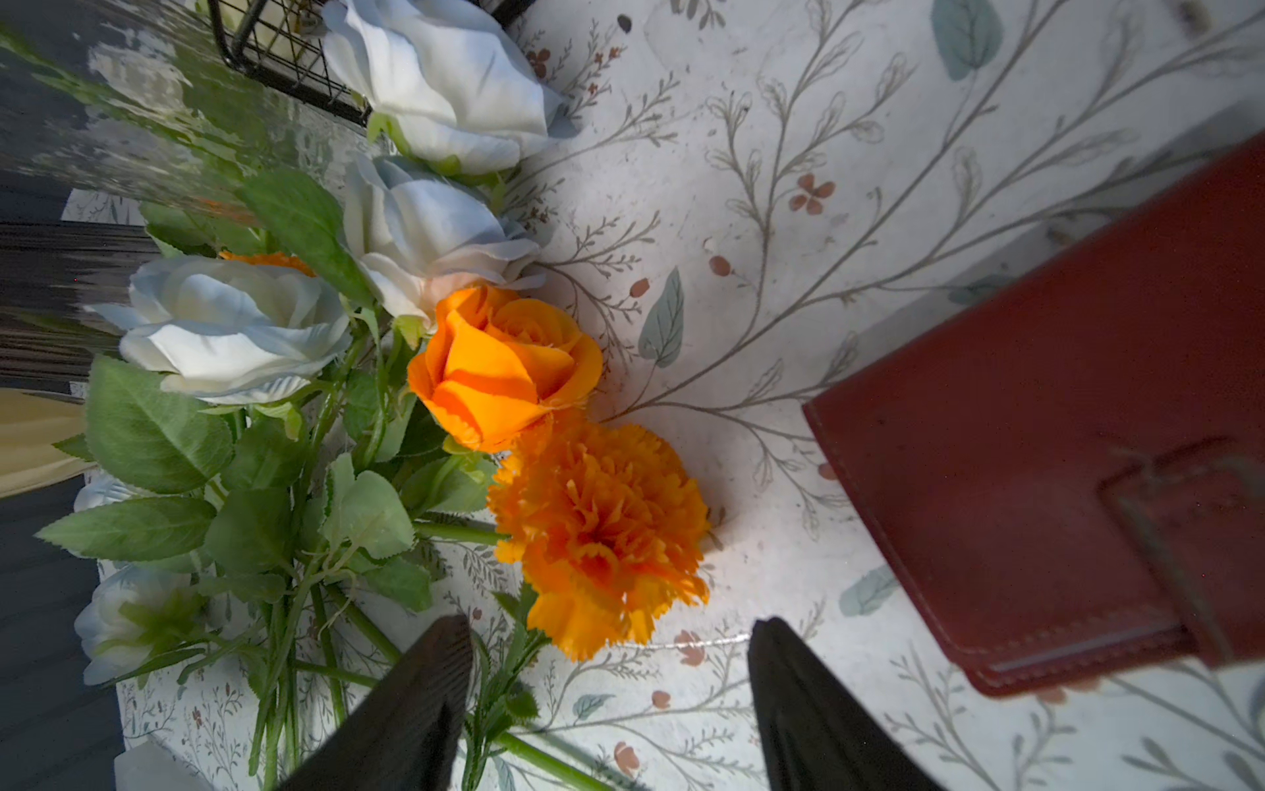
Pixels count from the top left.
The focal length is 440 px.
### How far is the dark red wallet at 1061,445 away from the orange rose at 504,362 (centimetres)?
13.9 cm

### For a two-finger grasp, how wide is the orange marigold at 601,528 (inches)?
2.4 in

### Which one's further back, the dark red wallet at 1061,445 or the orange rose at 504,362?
The orange rose

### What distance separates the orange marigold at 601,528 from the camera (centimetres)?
12.9 cm

